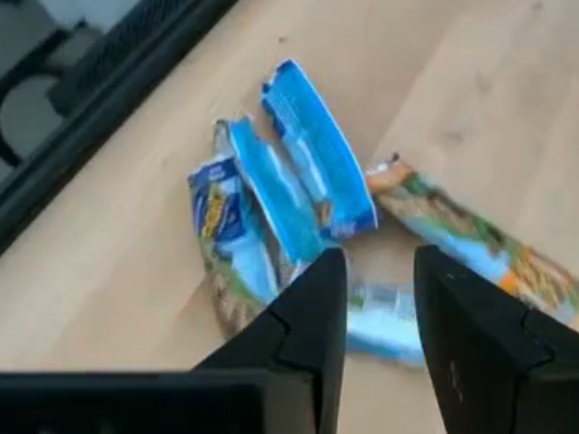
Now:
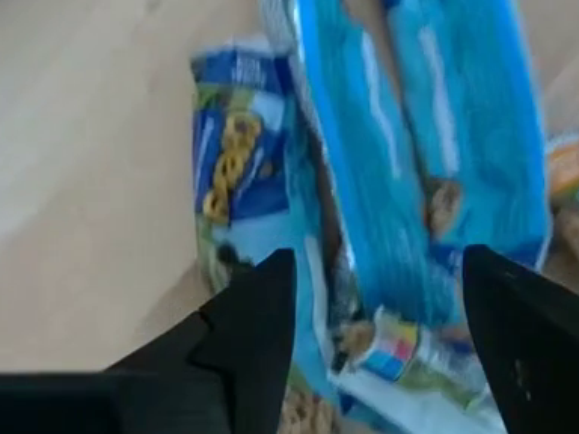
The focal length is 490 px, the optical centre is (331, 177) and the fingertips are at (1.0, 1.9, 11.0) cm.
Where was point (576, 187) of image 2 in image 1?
[387, 187]
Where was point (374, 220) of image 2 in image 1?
[291, 228]
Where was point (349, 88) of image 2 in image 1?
[265, 166]
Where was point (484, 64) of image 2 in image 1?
[328, 148]
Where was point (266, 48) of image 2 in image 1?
[222, 158]
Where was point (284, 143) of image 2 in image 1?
[238, 203]
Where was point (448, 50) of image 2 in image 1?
[312, 146]
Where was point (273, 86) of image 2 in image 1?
[227, 173]
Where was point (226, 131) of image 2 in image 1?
[209, 200]
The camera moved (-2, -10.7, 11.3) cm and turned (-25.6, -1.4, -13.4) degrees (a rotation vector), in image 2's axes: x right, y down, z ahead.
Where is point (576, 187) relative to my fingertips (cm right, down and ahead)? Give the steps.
In image 1: (387, 187)
Lens distortion: small
Corrected for the turn = (387, 187) rotated by (25.6, 1.4, 13.4) degrees = (428, -27)
Disparity in y = -27 - 187 = -214 px
Pixels from centre = -27 - 177 = -204 px
Depth = (focal length × move down - pixels from centre × move ahead) / disparity = (490 × (-10.7) - (-204) × 11.3) / (-214) = (-5243 - (-2305.2)) / (-214) = -2937.8 / (-214) = 13.7 cm
Right of the camera = (x - centre x) × depth / focal length = (576 - 331) × 13.7 / 490 = 6.8 cm
Down from the camera = (y - centre y) × depth / focal length = (187 - 177) × 13.7 / 490 = 0.3 cm
From the fingertips = (right, down, depth) - fingertips = (6.8, 0.3, 13.7) - (1.0, 1.9, 11.0) = (5.8, -1.6, 2.7) cm
Would closing now pinch that exact spot? no
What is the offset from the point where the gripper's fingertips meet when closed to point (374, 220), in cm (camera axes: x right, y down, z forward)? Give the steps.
In image 1: (291, 228)
Lens distortion: small
Corrected for the turn = (291, 228) rotated by (25.6, 1.4, 13.4) degrees = (317, -6)
Disparity in y = -6 - 220 = -226 px
Pixels from centre = -6 - 177 = -183 px
Depth = (focal length × move down - pixels from centre × move ahead) / disparity = (490 × (-10.7) - (-183) × 11.3) / (-226) = (-5243 - (-2067.9)) / (-226) = -3175.1 / (-226) = 14.0 cm
Right of the camera = (x - centre x) × depth / focal length = (374 - 331) × 14.0 / 490 = 1.2 cm
Down from the camera = (y - centre y) × depth / focal length = (220 - 177) × 14.0 / 490 = 1.2 cm
From the fingertips = (right, down, depth) - fingertips = (1.2, 1.2, 14.0) - (1.0, 1.9, 11.0) = (0.2, -0.7, 3.0) cm
Would closing now pinch that exact spot? no
